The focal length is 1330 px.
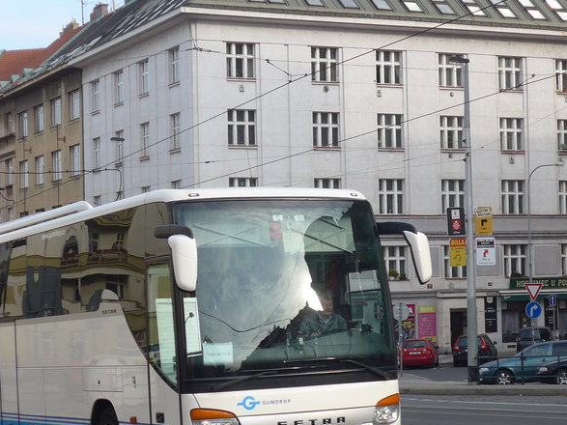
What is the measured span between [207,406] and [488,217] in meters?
28.7

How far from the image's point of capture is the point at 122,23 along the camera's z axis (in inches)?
2692

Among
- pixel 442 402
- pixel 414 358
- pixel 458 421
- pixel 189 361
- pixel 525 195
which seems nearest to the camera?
pixel 189 361

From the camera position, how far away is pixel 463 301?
6333 cm

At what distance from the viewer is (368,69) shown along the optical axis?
62.4m

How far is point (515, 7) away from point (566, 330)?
1641 centimetres

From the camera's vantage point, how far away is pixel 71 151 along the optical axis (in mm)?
72261

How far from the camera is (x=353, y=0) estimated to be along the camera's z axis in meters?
62.8

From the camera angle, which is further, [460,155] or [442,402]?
[460,155]

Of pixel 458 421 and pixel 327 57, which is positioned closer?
pixel 458 421

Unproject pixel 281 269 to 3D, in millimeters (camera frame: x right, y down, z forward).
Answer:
(-18, 538, 12468)

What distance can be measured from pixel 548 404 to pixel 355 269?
16849 millimetres

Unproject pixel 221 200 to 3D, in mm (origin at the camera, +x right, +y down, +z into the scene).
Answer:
(-583, -114, 12617)

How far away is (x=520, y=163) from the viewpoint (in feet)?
217

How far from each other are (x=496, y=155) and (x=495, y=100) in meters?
2.66

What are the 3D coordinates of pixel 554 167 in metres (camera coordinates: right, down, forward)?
(13.66, -2.26, 66.81)

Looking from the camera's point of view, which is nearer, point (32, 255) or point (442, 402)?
point (32, 255)

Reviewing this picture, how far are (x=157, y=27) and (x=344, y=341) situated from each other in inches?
1963

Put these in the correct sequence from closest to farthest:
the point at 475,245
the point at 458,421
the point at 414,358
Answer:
the point at 458,421, the point at 475,245, the point at 414,358

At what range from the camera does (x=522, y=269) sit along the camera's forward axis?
65672 mm

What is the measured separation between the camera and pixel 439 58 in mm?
64233

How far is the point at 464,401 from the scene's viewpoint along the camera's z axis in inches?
1258

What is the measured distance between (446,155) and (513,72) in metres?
5.57
